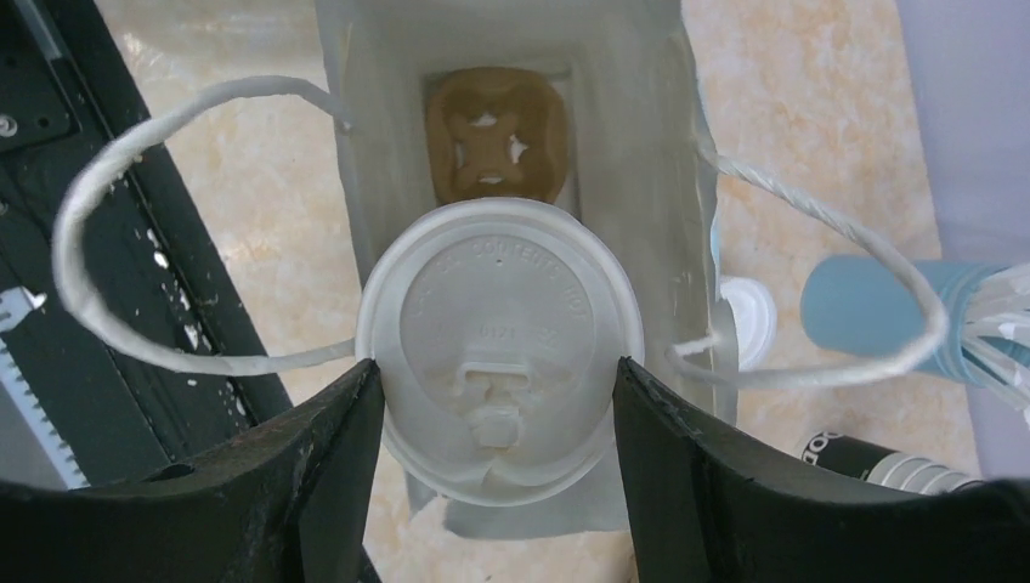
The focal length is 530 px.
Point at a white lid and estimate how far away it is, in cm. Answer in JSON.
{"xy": [498, 316], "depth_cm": 14.6}
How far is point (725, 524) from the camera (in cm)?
7.2
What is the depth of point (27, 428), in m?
0.370
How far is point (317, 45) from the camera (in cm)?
40.0
